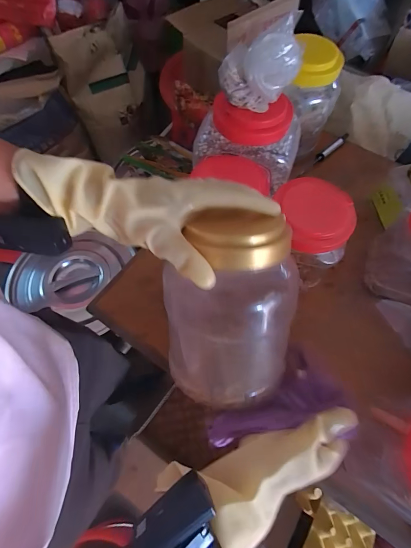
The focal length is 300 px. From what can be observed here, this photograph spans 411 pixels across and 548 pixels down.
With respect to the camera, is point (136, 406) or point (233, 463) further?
point (136, 406)

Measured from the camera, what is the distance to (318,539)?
0.646 m

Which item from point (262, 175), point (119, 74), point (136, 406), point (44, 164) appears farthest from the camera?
point (119, 74)

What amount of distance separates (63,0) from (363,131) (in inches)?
52.30

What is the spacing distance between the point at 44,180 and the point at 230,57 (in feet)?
0.904

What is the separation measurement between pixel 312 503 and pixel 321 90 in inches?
34.41

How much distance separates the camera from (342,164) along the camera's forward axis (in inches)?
25.60

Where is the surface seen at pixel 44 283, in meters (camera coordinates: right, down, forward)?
(-0.522, 0.029, 0.962)

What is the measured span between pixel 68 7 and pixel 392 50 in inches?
51.28

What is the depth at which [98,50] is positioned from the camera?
1182 mm

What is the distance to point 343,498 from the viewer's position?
39.5cm

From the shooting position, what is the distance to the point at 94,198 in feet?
0.931

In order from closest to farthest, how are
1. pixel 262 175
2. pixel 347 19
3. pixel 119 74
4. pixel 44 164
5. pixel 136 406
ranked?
pixel 44 164 → pixel 262 175 → pixel 136 406 → pixel 347 19 → pixel 119 74

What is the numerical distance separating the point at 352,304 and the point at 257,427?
0.949ft

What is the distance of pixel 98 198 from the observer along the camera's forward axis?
0.284 m

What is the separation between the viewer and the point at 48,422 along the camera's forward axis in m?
0.302

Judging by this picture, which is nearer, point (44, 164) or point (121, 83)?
point (44, 164)

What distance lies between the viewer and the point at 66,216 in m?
0.275

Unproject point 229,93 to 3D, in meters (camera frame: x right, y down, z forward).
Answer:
(0.033, -0.248, 0.408)

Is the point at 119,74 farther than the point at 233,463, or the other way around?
the point at 119,74

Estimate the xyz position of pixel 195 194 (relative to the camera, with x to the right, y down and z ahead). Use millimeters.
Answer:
(-9, -75, 278)

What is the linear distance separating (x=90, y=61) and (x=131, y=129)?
28.3cm

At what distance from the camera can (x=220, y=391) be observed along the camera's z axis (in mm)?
324
